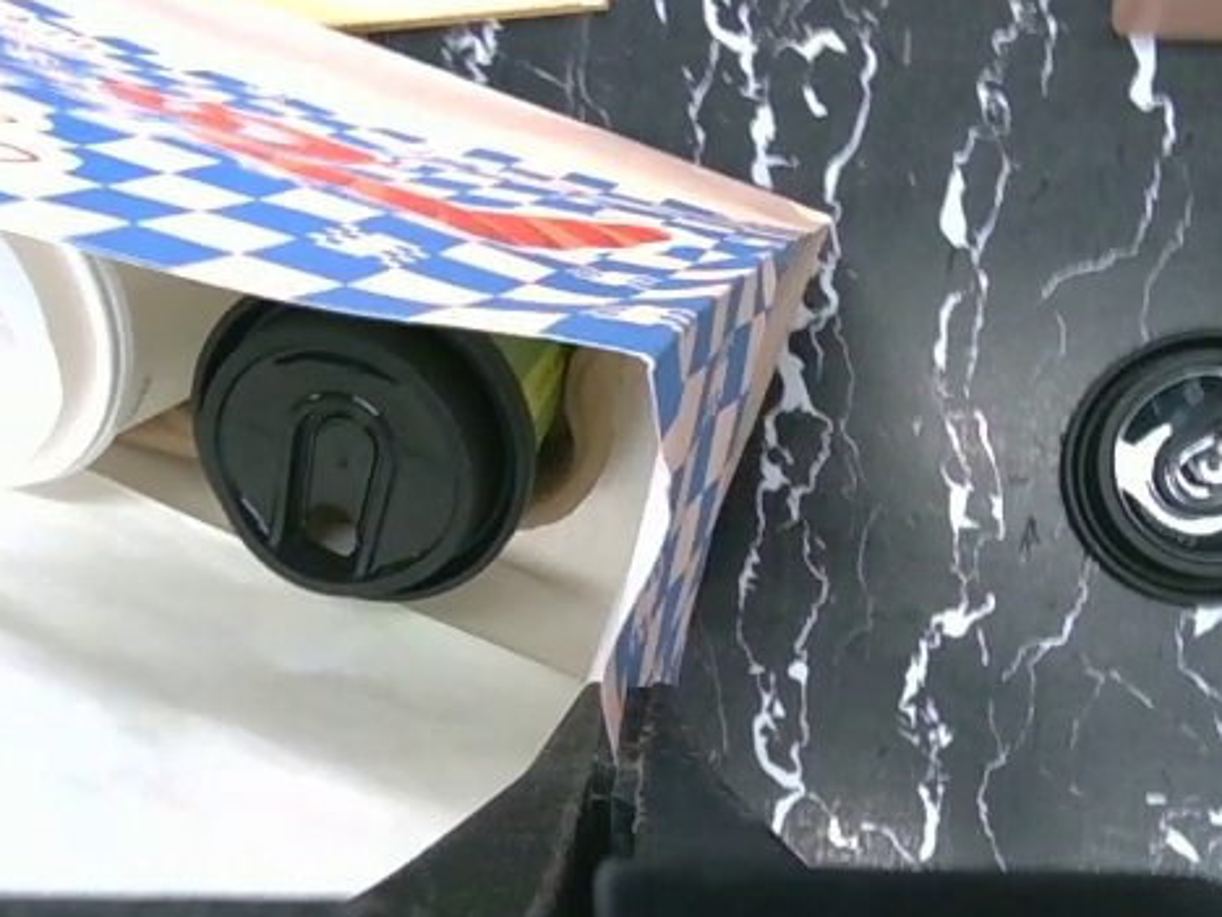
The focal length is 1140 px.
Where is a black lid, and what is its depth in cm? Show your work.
Position in the image: (361, 416)
Endpoints: (197, 432), (530, 483)
Span in pixels = sqrt((530 - 197)^2 + (483 - 432)^2) = 337 px
Real span ≈ 8.3 cm
Depth = focal length * real span / span in pixels = 1140 * 8.3 / 337 = 28.1 cm
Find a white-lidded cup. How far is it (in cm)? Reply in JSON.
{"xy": [9, 346], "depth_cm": 28.1}
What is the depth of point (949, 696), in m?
0.388
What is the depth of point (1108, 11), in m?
0.374
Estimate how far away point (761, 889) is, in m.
0.035
